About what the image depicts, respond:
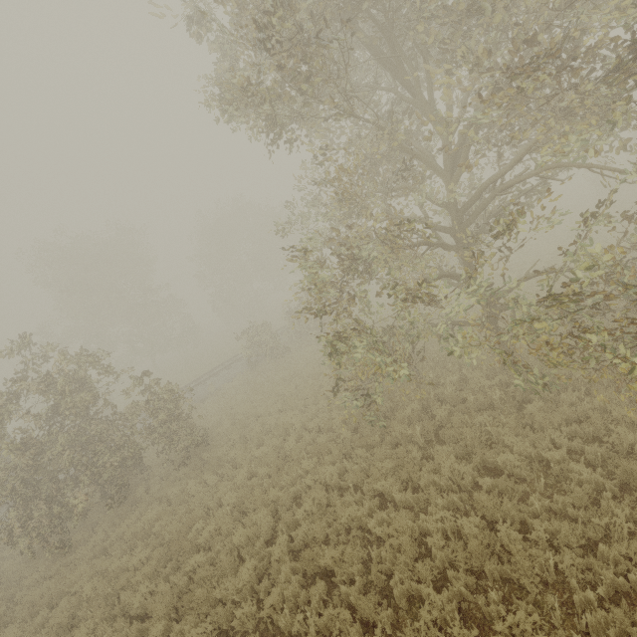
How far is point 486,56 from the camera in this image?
5918mm

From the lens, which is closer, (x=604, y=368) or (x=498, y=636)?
(x=498, y=636)

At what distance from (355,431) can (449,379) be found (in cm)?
368

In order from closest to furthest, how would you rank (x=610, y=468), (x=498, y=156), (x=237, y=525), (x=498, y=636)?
(x=498, y=636) < (x=610, y=468) < (x=498, y=156) < (x=237, y=525)

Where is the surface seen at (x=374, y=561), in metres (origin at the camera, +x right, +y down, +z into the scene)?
(1.17, 5.05, 6.61)

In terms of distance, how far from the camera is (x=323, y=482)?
9.46m

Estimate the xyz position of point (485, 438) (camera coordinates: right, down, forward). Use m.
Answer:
(4.15, 2.99, 7.93)

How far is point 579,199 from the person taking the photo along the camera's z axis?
2588cm

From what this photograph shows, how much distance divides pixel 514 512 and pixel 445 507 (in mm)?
1422

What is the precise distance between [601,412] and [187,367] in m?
32.7

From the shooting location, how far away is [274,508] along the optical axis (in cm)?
936

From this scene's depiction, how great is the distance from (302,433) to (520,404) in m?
7.34

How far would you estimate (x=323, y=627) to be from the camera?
5871 millimetres

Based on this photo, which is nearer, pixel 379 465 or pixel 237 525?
pixel 379 465

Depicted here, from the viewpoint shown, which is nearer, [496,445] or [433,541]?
[433,541]

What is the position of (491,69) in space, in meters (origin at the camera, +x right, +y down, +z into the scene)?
(3.28, -4.73, 6.04)

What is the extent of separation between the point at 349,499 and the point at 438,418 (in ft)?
11.2

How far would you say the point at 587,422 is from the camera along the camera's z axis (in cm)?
765

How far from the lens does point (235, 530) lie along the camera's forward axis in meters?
9.03

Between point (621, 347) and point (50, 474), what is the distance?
57.8 feet

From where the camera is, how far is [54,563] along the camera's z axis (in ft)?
36.9

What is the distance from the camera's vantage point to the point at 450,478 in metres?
7.31

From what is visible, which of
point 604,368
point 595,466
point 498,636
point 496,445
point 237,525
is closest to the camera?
point 498,636
